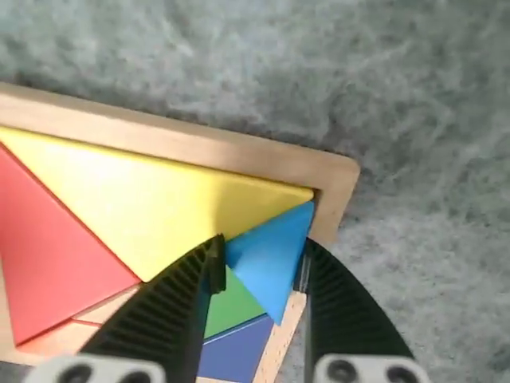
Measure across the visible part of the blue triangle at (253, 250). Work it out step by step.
Physical size ≈ 2.5 cm
Edges: (226, 243), (298, 263)
Apparent size = √((298 - 226)² + (263 - 243)²) = 75 px
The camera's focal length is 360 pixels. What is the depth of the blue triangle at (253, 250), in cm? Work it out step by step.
Depth = focal length · physical size / apparent size = 360 · 2.5 / 75 = 12.0 cm
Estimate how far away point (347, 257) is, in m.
0.140
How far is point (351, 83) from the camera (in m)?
0.109
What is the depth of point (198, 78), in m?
0.110
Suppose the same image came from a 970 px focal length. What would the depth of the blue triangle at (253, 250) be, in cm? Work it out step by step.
Depth = focal length · physical size / apparent size = 970 · 2.5 / 75 = 32.3 cm
